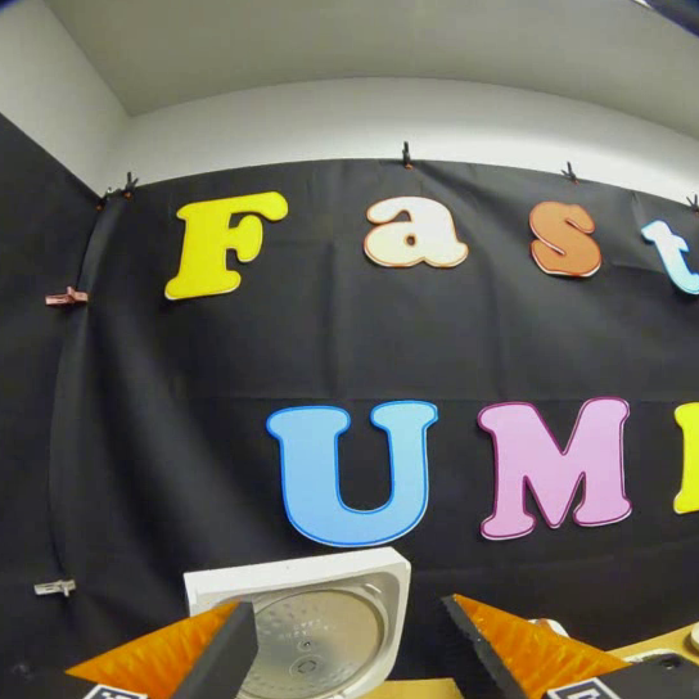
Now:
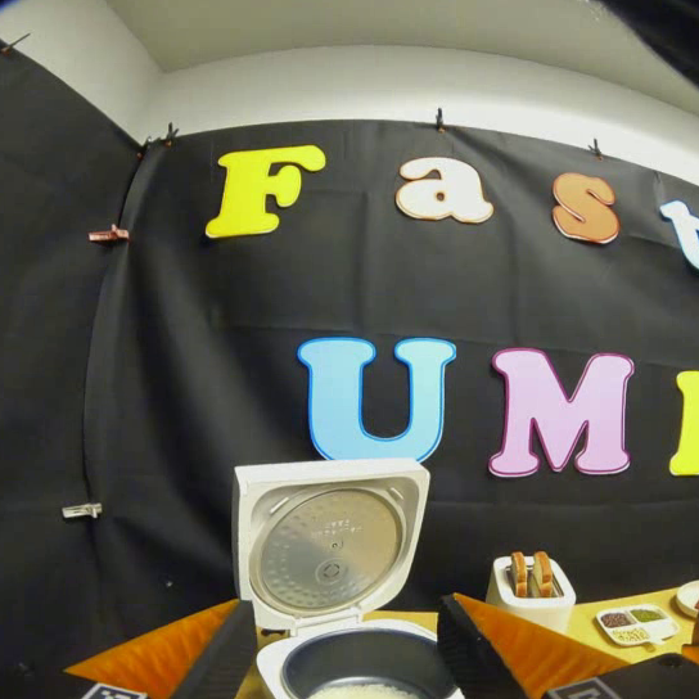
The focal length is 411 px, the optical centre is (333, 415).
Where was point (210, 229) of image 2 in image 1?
[169, 290]
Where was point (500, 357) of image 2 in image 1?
[486, 414]
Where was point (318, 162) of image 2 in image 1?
[279, 210]
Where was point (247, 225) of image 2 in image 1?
[207, 285]
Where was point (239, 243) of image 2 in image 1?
[200, 305]
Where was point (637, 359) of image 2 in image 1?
[632, 398]
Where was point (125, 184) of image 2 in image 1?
[83, 241]
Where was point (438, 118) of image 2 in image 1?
[405, 153]
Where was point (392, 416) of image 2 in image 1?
[372, 487]
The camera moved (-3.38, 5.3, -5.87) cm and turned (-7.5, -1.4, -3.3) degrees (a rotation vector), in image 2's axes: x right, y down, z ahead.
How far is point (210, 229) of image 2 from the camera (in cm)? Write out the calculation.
In image 1: (169, 290)
Lens distortion: too large to triangulate
Depth: about 88.7 cm
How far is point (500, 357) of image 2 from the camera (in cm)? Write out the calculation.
In image 1: (486, 414)
Lens distortion: too large to triangulate
Depth: about 82.1 cm
